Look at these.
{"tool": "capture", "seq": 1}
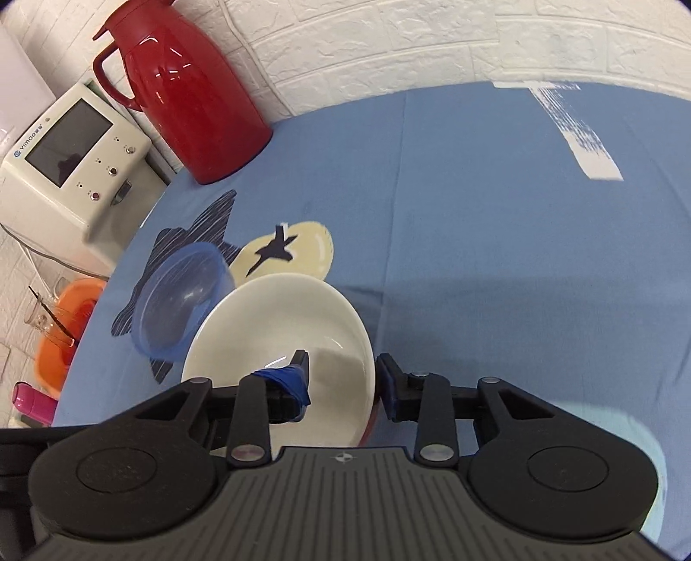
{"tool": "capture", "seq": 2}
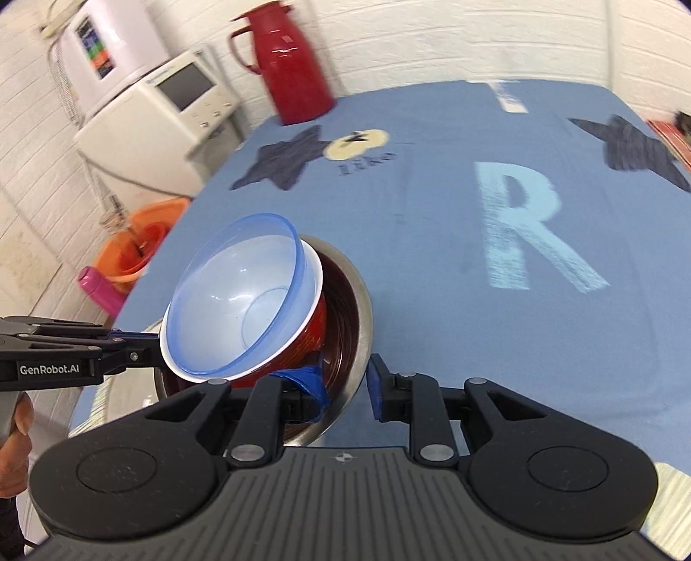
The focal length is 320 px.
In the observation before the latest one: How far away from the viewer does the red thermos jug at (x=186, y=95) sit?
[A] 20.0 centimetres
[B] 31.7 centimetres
B
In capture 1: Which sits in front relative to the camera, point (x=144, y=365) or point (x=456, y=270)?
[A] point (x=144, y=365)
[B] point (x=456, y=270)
B
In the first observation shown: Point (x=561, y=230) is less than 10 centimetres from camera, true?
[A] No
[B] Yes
A
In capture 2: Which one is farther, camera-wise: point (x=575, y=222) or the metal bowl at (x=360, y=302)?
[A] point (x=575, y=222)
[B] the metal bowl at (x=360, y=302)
A
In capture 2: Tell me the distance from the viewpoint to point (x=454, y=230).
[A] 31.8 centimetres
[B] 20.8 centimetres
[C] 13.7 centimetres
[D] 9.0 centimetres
A
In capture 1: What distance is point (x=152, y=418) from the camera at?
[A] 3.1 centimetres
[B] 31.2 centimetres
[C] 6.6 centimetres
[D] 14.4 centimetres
C
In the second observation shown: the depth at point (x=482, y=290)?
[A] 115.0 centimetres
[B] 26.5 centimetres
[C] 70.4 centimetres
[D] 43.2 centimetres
B
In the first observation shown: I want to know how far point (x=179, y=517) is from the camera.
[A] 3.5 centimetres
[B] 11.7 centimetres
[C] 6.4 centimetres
A
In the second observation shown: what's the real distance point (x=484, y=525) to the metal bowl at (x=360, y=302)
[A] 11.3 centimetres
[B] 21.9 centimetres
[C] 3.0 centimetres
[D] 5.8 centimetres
A
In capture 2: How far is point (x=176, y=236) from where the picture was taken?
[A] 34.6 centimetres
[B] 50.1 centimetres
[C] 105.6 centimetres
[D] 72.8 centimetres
B
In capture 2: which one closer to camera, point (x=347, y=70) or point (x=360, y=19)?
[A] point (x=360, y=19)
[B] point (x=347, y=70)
A
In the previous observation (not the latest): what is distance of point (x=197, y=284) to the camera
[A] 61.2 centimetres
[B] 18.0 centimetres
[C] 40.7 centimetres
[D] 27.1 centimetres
D
